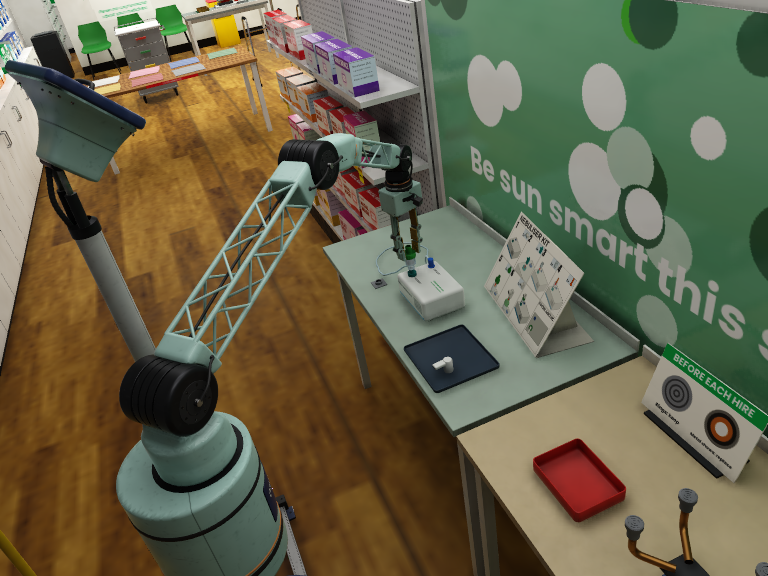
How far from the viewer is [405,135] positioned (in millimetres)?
3062

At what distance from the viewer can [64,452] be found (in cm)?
299.3

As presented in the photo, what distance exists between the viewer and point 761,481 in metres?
1.41

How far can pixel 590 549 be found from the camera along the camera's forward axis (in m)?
1.34

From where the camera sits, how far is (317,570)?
2276 millimetres

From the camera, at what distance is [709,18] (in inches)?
50.09

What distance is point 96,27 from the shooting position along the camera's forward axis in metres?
9.97

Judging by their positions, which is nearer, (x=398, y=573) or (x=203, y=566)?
(x=203, y=566)

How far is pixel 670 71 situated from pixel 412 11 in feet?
4.61

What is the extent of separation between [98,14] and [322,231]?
8.17m

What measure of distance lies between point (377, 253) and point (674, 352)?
4.165 ft

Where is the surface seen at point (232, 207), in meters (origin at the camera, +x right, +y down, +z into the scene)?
(-1.246, -0.662, 5.082)

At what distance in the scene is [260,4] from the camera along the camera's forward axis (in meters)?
8.95

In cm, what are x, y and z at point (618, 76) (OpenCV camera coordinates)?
(59.7, -53.9, 157.4)

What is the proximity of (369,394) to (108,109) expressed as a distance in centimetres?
214.4

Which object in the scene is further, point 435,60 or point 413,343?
point 435,60

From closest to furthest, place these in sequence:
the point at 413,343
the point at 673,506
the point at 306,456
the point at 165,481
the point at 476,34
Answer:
the point at 165,481 → the point at 673,506 → the point at 413,343 → the point at 476,34 → the point at 306,456

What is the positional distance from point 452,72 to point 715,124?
126.4cm

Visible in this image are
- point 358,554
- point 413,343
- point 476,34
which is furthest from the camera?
point 358,554

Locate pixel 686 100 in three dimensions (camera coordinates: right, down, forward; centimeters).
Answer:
(68.4, -42.4, 139.8)

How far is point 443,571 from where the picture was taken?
219.9 cm

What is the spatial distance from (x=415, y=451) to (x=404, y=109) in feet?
5.21

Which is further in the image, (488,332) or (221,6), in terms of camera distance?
(221,6)
